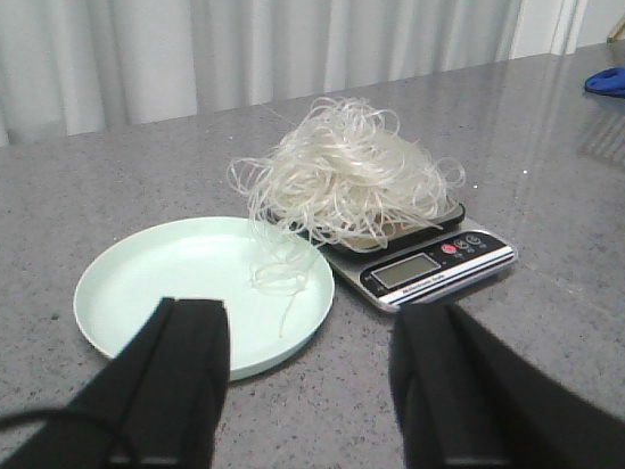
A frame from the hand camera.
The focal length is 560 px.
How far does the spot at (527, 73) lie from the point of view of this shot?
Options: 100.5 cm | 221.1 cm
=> 100.5 cm
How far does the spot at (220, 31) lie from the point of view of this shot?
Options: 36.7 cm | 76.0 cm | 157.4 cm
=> 76.0 cm
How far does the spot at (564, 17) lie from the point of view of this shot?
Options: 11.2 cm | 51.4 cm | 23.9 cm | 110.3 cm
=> 110.3 cm
